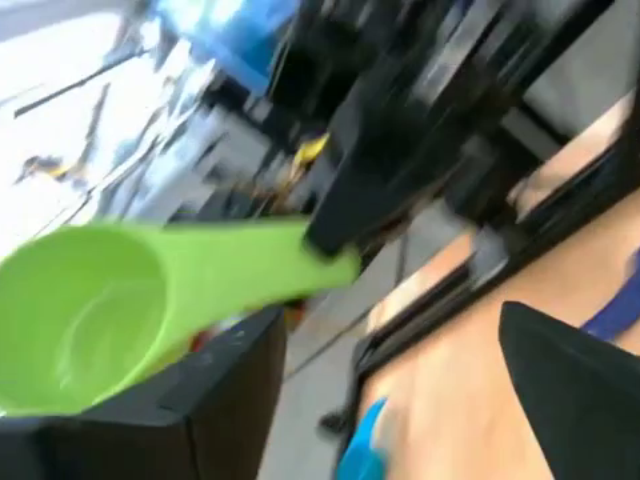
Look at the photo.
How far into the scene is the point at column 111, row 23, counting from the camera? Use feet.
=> ~12.9 feet
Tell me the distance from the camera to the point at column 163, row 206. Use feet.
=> ~16.7 feet
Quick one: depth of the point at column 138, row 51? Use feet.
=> ~13.5 feet
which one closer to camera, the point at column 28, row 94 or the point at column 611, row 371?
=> the point at column 611, row 371
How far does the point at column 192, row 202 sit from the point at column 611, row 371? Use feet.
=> ~17.6 feet
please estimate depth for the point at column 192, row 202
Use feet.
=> ~17.0 feet
